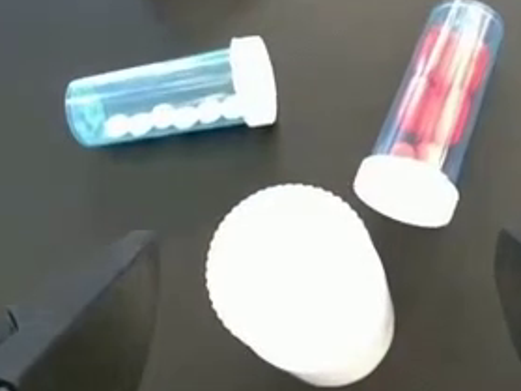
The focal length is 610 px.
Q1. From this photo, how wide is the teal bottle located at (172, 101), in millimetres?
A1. approx. 23 mm

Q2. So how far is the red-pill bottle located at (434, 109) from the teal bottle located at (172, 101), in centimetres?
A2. approx. 7.8 cm

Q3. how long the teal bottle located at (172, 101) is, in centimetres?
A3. approx. 6.6 cm

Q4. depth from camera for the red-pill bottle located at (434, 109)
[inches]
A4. approx. 6.5 in

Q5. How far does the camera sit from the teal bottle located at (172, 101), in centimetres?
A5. approx. 18.7 cm

